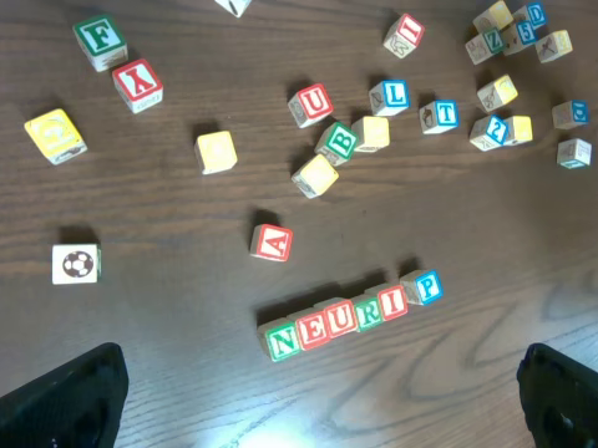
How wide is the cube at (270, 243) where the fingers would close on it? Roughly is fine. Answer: The real width of the cube at (270, 243) is roughly 4 centimetres.
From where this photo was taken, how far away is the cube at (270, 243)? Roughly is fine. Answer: Along the camera's viewing axis, the cube at (270, 243) is 38 centimetres out.
